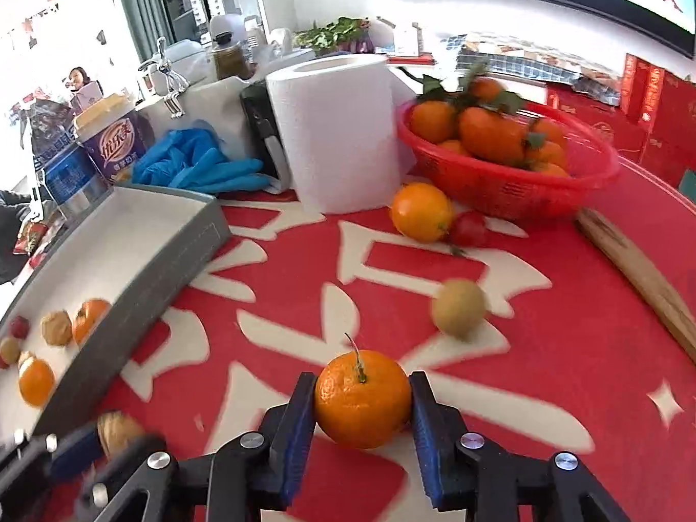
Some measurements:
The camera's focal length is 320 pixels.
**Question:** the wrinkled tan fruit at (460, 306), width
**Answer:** 2.2 cm, roughly.

